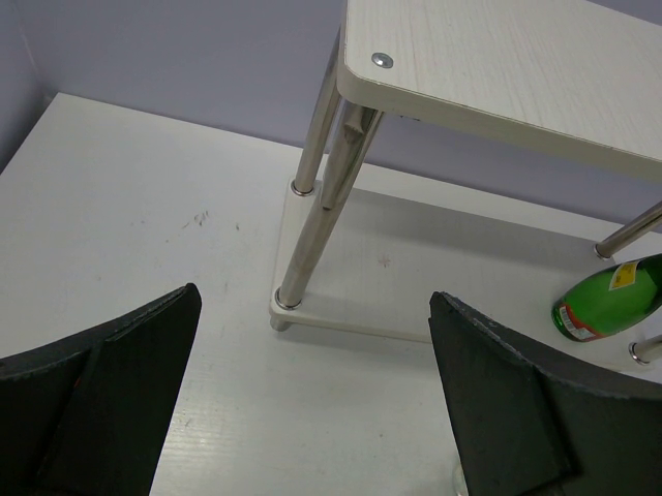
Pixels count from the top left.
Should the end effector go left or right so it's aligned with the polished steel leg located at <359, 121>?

right

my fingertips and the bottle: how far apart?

around 43.4 cm

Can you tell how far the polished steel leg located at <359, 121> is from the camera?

around 22.6 cm

